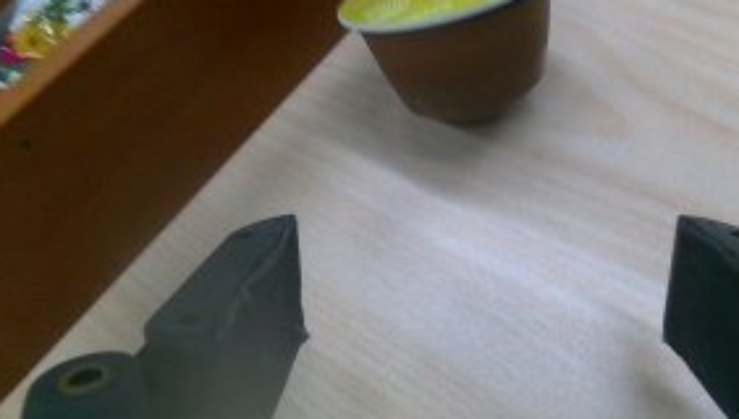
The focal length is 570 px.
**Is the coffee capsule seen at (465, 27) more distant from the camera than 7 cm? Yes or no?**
Yes

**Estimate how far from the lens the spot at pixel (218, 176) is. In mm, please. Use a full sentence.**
Measured from the camera, the spot at pixel (218, 176) is 163 mm away.

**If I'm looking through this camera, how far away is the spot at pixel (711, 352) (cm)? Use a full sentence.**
In camera coordinates, the spot at pixel (711, 352) has a depth of 7.8 cm.

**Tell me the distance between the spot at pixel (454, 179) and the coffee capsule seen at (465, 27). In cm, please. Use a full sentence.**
Going straight from the spot at pixel (454, 179) to the coffee capsule seen at (465, 27) covers 4.3 cm.

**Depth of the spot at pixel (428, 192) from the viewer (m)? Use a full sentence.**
The range from the camera to the spot at pixel (428, 192) is 0.145 m.

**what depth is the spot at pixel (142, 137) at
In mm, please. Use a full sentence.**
The depth of the spot at pixel (142, 137) is 139 mm.

